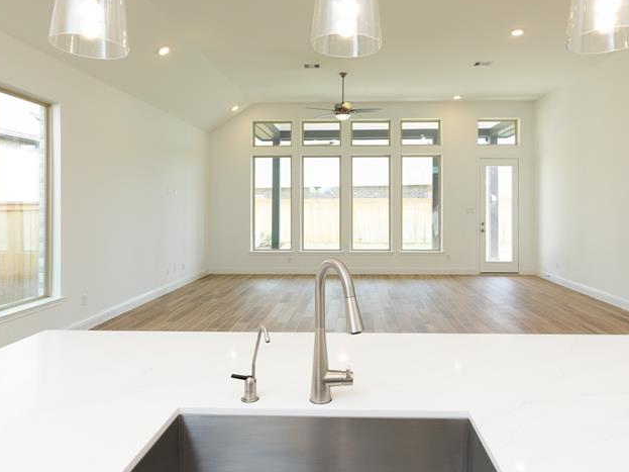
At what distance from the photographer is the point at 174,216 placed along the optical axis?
769 centimetres

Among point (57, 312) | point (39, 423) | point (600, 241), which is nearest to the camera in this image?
point (39, 423)

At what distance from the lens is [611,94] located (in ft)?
19.3

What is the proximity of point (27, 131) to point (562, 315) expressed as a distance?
568 cm

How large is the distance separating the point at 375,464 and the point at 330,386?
19 centimetres

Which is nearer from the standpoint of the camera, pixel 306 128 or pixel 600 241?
pixel 600 241

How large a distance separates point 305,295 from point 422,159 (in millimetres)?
3666

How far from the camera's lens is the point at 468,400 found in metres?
1.19

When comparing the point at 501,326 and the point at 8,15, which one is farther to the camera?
the point at 501,326

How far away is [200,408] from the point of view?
1201 mm

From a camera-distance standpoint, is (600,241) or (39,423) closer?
(39,423)

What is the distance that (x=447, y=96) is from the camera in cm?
843

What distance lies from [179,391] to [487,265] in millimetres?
8437

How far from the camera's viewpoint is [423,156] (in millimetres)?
9061

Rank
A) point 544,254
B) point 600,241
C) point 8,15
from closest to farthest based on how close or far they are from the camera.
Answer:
1. point 8,15
2. point 600,241
3. point 544,254

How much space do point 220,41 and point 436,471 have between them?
5.37 m

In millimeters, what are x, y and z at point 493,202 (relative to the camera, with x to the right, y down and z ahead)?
(3254, -613, 8951)

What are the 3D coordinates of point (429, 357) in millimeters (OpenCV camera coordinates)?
(352, 365, 1539)

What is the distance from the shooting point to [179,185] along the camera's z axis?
785cm

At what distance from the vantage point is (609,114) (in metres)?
5.96

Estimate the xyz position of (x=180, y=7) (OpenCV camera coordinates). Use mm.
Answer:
(-1227, -2104, 4600)

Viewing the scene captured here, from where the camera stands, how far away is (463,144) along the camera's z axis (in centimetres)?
889

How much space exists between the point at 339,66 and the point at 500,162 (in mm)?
3930
